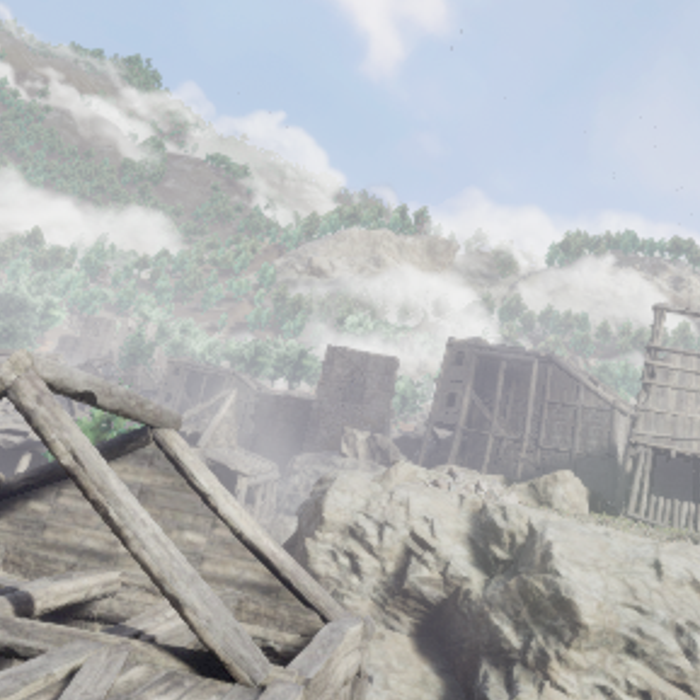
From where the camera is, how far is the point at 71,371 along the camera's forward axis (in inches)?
511

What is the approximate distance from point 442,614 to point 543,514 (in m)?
4.05

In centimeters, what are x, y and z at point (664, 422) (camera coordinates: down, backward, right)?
(285, -2939, 1225)

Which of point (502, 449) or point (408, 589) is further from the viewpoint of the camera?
point (502, 449)

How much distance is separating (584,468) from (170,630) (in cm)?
4070

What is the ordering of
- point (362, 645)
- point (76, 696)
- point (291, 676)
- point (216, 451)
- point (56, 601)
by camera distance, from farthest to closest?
point (216, 451), point (362, 645), point (56, 601), point (291, 676), point (76, 696)

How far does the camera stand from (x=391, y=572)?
24.8 meters

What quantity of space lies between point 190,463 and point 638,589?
12798 mm

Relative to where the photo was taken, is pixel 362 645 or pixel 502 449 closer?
pixel 362 645

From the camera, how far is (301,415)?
222 feet

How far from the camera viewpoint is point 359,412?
215ft

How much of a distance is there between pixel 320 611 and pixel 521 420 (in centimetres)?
3903

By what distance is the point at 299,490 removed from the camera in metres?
51.6

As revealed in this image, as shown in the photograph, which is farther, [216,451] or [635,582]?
[216,451]

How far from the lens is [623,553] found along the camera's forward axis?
2270 cm

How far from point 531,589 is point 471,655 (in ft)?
8.43

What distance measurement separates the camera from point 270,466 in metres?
48.6

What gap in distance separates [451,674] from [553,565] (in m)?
4.21

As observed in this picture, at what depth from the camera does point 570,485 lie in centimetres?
2918

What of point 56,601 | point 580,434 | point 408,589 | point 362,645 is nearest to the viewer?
point 56,601

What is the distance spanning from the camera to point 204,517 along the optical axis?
52.3 feet

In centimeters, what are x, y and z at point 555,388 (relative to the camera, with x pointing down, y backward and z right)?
(256, -5130, 1390)

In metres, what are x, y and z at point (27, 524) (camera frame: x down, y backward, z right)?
(2.98, -16.39, -5.65)
